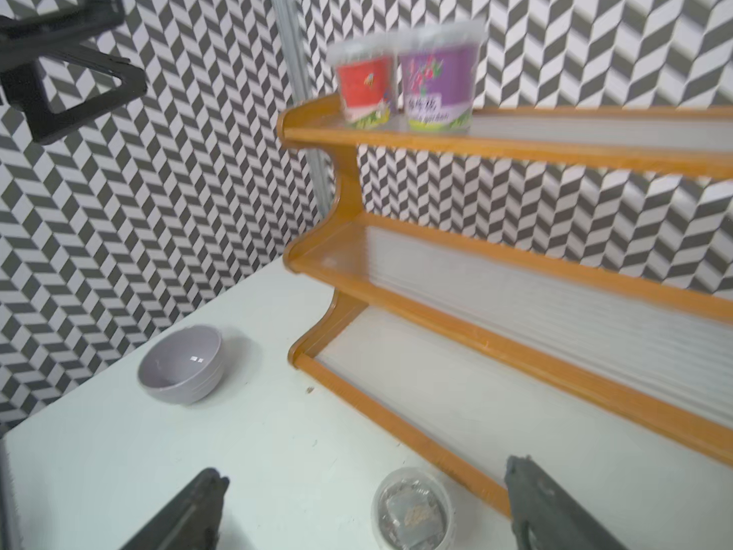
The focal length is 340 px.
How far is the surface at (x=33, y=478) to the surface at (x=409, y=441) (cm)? 47.3 cm
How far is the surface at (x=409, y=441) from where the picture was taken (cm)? 36.8 cm
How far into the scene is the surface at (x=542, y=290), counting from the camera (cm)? 32.7 cm
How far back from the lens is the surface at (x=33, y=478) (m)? 0.385 m
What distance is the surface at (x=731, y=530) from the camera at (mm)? 306 mm
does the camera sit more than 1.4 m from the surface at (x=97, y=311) no
